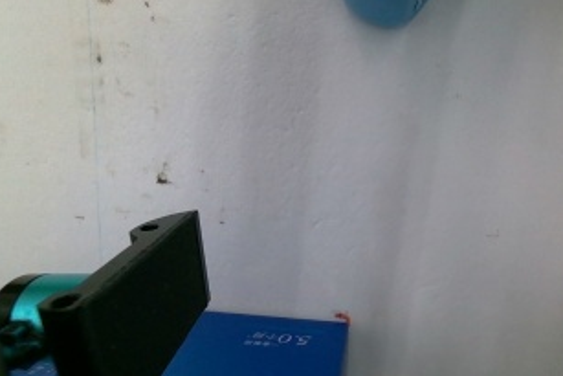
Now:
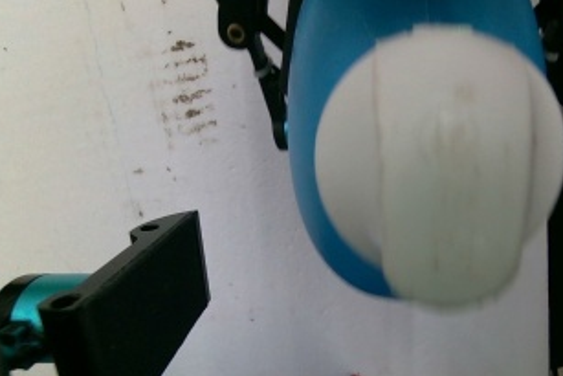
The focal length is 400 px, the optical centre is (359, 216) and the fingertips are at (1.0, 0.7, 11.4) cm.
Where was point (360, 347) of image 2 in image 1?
[354, 278]
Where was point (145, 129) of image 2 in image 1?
out of view
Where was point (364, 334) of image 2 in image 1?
[361, 262]
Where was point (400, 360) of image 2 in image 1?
[399, 303]
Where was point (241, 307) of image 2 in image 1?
[210, 203]
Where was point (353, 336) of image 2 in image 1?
[347, 262]
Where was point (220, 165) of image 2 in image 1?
[217, 10]
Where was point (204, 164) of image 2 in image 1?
[195, 4]
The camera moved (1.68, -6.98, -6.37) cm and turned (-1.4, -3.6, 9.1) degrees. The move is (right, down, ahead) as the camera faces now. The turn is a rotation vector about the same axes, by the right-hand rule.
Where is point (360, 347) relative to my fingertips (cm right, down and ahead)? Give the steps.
Same point in image 1: (354, 278)
Lens distortion: small
Corrected for the turn = (354, 278) rotated by (1.4, 3.6, -9.1) degrees = (388, 266)
Disparity in y = 266 - 347 = -81 px
Pixels from centre = 266 - 216 = 50 px
Depth = (focal length * move down - pixels from centre * move ahead) / disparity = (400 * (-6.98) - 50 * (-6.37)) / (-81) = (-2792 - (-318.5)) / (-81) = -2473.5 / (-81) = 30.5 cm
Right of the camera = (x - centre x) * depth / focal length = (360 - 359) * 30.5 / 400 = 0.1 cm
Down from the camera = (y - centre y) * depth / focal length = (347 - 216) * 30.5 / 400 = 10.0 cm
Offset = (right, down, depth) - fingertips = (0.1, 10.0, 30.5) - (1.0, 0.7, 11.4) = (-0.9, 9.3, 19.1) cm
Would the fingertips close on that exact spot? no
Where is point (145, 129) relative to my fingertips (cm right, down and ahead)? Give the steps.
Same point in image 1: out of view, so can't triangulate
Estimated depth ≈ 28.3 cm
Right of the camera ≈ -15.3 cm
Down from the camera ≈ -6.2 cm
Offset = (right, down, depth) - fingertips = (-15.3, -6.2, 28.3) - (1.0, 0.7, 11.4) = (-16.3, -6.9, 16.9) cm
Would the fingertips close on that exact spot? no
